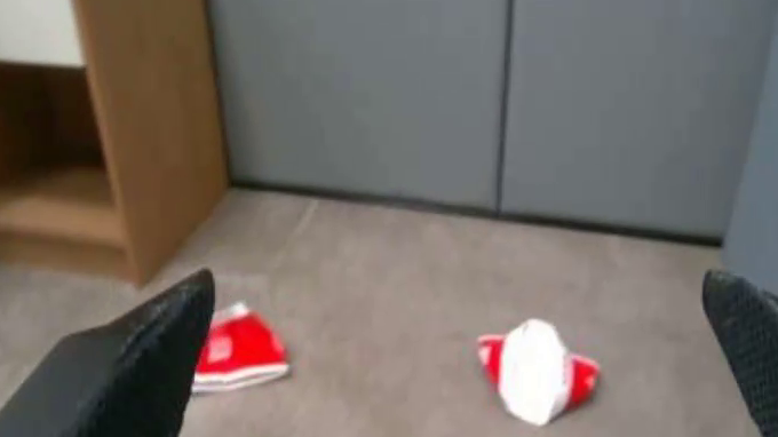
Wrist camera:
> What's the distance from my viewpoint to the red-and-white packet at (542, 381), in mm?
687
> How broad is the red-and-white packet at (542, 381), in mm?
93
